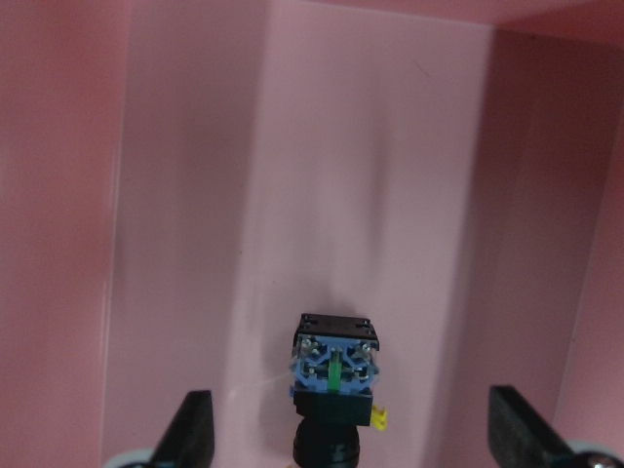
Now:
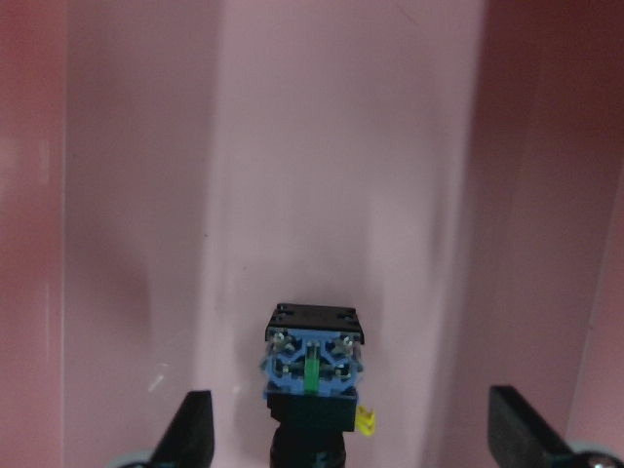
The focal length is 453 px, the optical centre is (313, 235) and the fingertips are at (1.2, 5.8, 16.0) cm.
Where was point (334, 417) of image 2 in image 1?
[353, 413]
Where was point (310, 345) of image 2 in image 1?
[334, 350]
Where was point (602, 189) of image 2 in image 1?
[585, 213]
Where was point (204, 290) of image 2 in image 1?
[237, 301]
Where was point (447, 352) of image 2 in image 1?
[448, 359]
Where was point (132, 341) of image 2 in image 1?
[171, 345]
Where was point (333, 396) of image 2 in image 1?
[353, 394]
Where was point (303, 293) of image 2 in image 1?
[324, 305]
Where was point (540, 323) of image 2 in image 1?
[530, 334]
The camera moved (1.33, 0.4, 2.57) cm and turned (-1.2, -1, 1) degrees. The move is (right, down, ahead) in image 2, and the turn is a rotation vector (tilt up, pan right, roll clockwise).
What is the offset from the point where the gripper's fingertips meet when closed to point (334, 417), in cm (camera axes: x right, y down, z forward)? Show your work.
Match in image 1: (353, 413)
Lens distortion: small
Without the rotation = (353, 413) rotated by (1.2, 1, -1) degrees = (364, 402)
Parallax in x = 364 - 334 = 30 px
Pixels from centre = 364 - 313 = 51 px
Depth = (focal length * move right - pixels from centre * move ahead) / parallax = (453 * 1.33 - 51 * 2.57) / 30 = (602.49 - 131.07) / 30 = 471.42 / 30 = 15.7 cm
Right of the camera = (x - centre x) * depth / focal length = (334 - 313) * 15.7 / 453 = 0.7 cm
Down from the camera = (y - centre y) * depth / focal length = (417 - 235) * 15.7 / 453 = 6.3 cm
Offset = (right, down, depth) - fingertips = (0.7, 6.3, 15.7) - (1.2, 5.8, 16.0) = (-0.5, 0.5, -0.3) cm
Between the fingers? yes
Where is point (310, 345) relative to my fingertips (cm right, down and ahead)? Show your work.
Match in image 1: (334, 350)
Lens distortion: small
Without the rotation = (334, 350) rotated by (1.2, 1, -1) degrees = (344, 340)
Parallax in x = 344 - 310 = 34 px
Pixels from centre = 344 - 313 = 31 px
Depth = (focal length * move right - pixels from centre * move ahead) / parallax = (453 * 1.33 - 31 * 2.57) / 34 = (602.49 - 79.67) / 34 = 522.82 / 34 = 15.4 cm
Right of the camera = (x - centre x) * depth / focal length = (310 - 313) * 15.4 / 453 = -0.1 cm
Down from the camera = (y - centre y) * depth / focal length = (345 - 235) * 15.4 / 453 = 3.7 cm
Offset = (right, down, depth) - fingertips = (-0.1, 3.7, 15.4) - (1.2, 5.8, 16.0) = (-1.3, -2.1, -0.6) cm
Between the fingers? no
